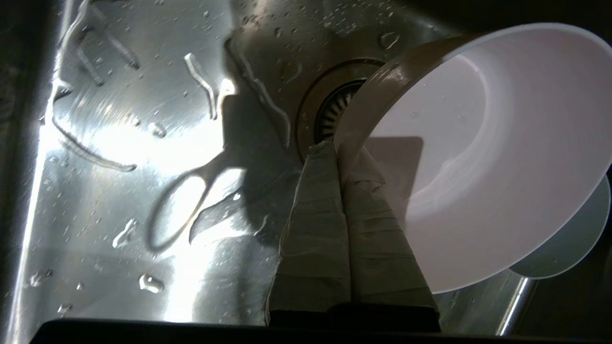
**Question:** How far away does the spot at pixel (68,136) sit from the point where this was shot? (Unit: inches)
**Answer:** Around 8.5 in.

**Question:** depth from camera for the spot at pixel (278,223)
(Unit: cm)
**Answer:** 26.9 cm from the camera.

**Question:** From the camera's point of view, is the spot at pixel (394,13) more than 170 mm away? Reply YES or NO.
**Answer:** YES

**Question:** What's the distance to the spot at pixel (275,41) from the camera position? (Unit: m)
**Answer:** I'd say 0.239 m.

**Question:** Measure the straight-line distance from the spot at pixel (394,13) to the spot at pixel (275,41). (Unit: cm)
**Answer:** Close to 10.1 cm.

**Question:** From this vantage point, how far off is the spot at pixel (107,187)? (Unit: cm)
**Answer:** Close to 23.2 cm.

